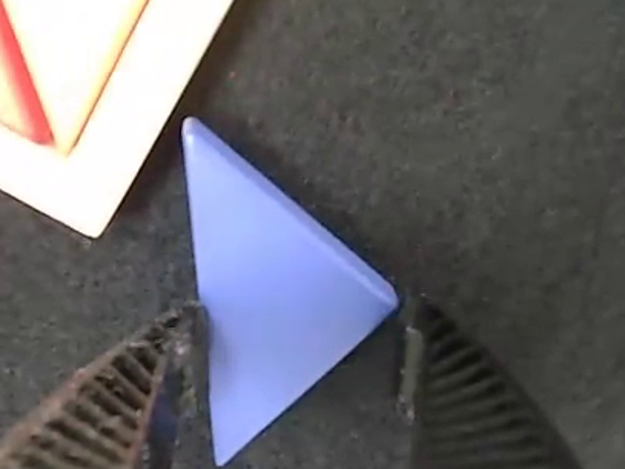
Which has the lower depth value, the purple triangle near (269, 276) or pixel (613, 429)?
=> the purple triangle near (269, 276)
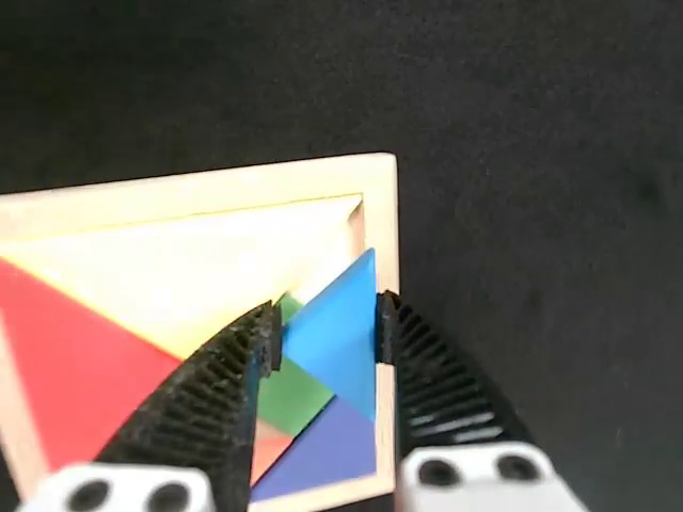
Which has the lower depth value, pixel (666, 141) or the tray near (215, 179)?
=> the tray near (215, 179)
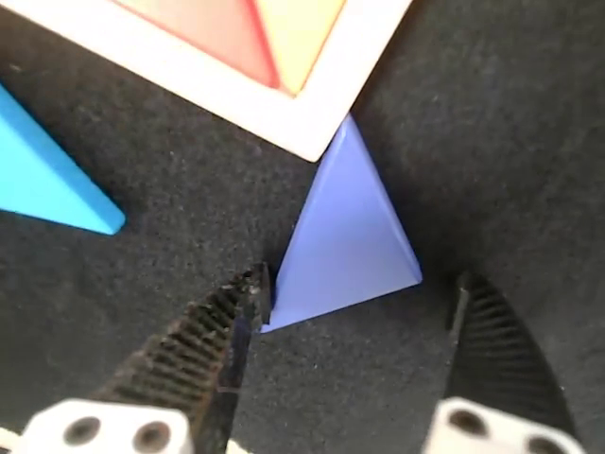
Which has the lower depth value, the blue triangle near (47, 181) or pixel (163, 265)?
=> the blue triangle near (47, 181)
